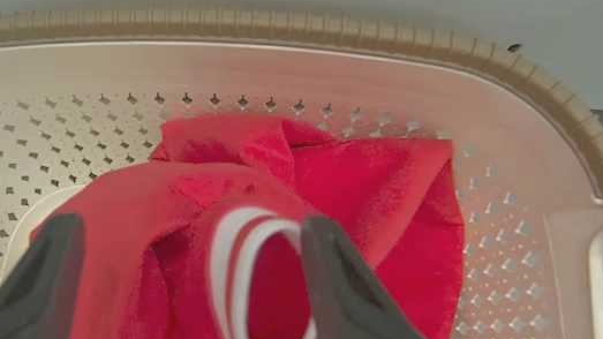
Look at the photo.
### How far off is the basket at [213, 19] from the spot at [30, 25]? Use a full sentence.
The estimated distance from the basket at [213, 19] to the spot at [30, 25] is 6.8 centimetres.

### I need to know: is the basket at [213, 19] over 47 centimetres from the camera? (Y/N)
N.

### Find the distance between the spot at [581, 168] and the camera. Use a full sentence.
The range from the camera to the spot at [581, 168] is 20.0 centimetres.

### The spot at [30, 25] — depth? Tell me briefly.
The camera depth at the spot at [30, 25] is 19.1 centimetres.

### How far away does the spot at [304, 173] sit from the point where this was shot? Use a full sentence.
The z-distance from the camera to the spot at [304, 173] is 23.8 centimetres.

